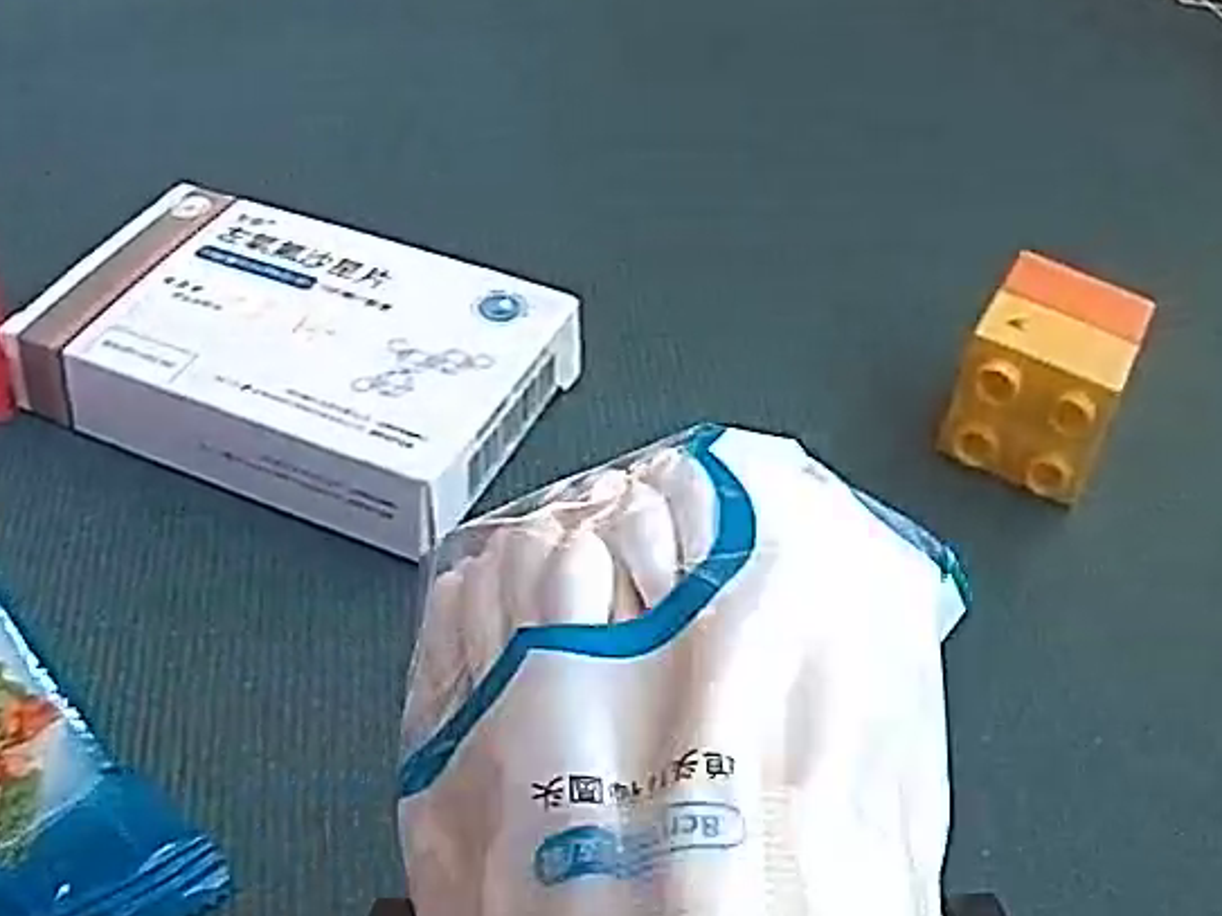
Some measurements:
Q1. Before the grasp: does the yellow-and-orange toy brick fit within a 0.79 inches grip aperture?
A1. no

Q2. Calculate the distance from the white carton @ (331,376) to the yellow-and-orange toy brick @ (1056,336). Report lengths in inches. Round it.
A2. 6

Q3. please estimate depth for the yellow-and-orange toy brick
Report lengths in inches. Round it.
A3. 11

